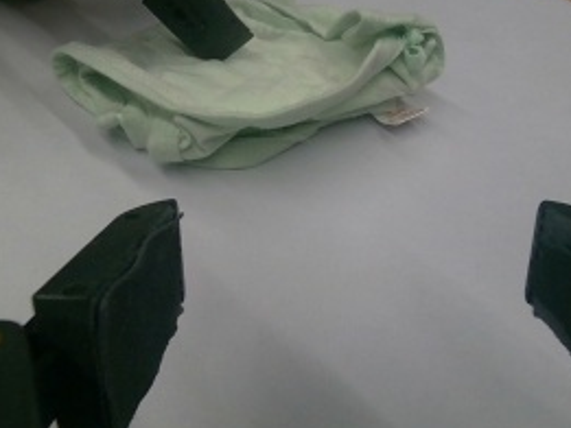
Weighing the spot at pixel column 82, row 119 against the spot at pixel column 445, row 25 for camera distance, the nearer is the spot at pixel column 82, row 119.
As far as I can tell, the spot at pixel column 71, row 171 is 0.17 metres from the camera.
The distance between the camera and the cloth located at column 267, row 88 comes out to 0.19 metres.
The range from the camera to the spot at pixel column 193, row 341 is 0.14 metres.
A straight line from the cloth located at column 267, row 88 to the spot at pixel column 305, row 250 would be 0.07 metres long.
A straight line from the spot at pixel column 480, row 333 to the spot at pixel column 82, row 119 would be 0.17 metres long.
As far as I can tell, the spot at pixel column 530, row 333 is 0.15 metres from the camera.
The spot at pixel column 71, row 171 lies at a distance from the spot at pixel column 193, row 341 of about 0.08 metres.
